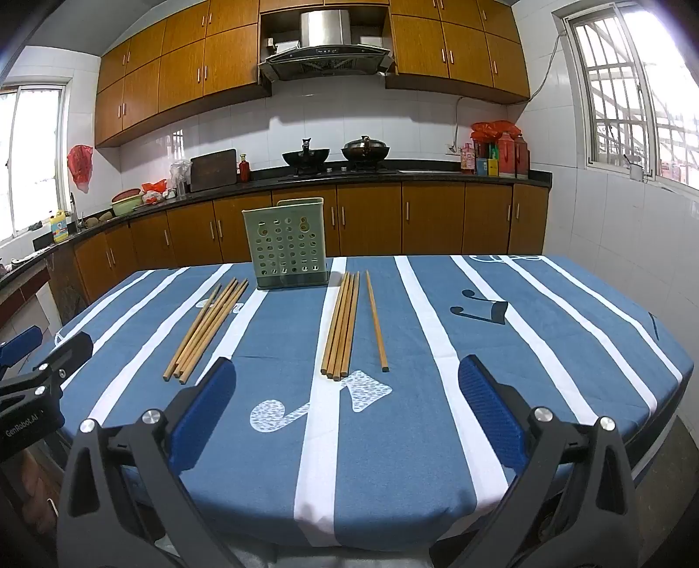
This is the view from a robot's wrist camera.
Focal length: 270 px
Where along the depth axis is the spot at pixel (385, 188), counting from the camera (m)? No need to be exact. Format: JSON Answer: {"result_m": 1.49}
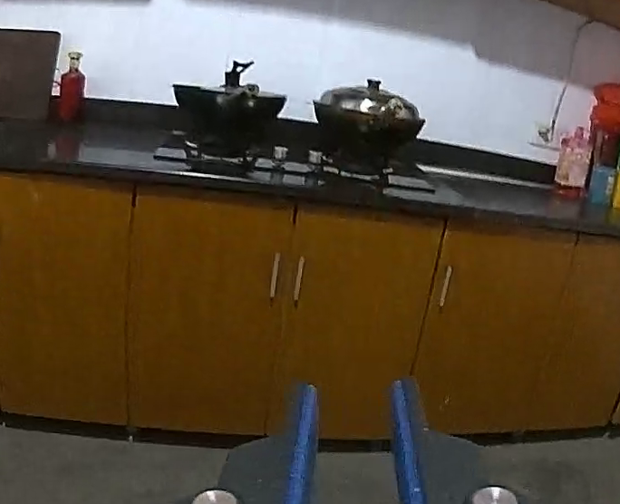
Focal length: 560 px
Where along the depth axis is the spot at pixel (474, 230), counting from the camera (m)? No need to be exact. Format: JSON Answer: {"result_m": 1.41}
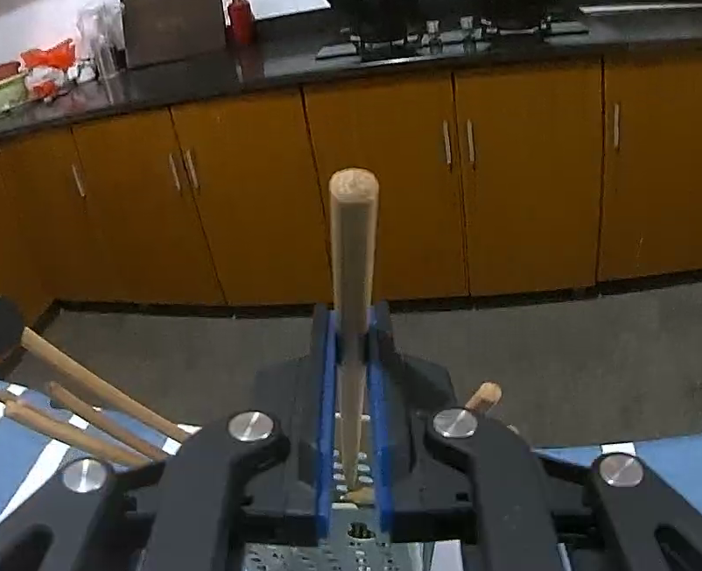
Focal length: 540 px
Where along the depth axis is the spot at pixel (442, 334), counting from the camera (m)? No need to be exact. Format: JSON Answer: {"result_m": 1.54}
